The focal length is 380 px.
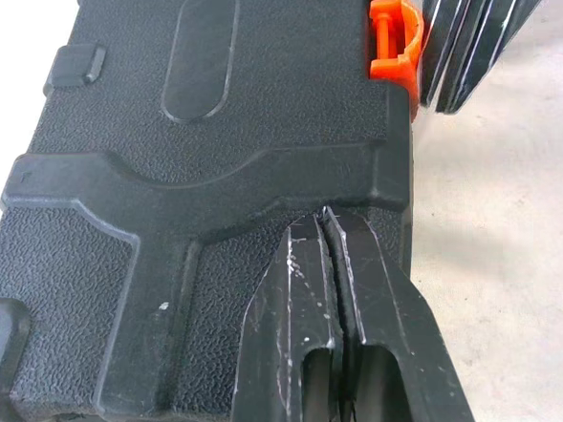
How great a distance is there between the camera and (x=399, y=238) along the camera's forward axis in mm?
94

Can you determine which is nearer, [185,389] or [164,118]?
[185,389]

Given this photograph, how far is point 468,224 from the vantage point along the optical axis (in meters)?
0.146

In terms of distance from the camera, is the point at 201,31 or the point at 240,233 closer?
the point at 240,233

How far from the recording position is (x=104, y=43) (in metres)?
0.144

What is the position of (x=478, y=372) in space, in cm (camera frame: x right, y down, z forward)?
(6.7, 5.5, 12.7)

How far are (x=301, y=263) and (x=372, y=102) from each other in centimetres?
6.2

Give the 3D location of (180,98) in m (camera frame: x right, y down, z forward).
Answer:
(-0.033, -0.037, 0.124)

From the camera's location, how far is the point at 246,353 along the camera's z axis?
0.058 metres

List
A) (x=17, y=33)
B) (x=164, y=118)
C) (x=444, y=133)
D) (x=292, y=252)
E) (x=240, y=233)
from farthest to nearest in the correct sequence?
(x=17, y=33) → (x=444, y=133) → (x=164, y=118) → (x=240, y=233) → (x=292, y=252)

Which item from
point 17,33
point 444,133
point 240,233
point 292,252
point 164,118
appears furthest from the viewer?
point 17,33

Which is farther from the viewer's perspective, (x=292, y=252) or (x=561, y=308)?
(x=561, y=308)

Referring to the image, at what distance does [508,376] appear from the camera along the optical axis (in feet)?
0.412

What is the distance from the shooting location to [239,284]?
0.094 m

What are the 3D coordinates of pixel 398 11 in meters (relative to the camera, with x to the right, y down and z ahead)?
(0.037, -0.063, 0.118)

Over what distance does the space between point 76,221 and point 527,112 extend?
179 mm

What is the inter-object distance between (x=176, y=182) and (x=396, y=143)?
0.063 m

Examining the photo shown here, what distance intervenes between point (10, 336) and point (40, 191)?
4.4 centimetres

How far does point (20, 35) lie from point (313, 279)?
0.234 m

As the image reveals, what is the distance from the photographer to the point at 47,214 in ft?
0.373

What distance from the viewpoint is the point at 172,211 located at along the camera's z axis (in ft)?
0.343

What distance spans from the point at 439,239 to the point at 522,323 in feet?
0.131

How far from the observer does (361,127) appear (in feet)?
0.346
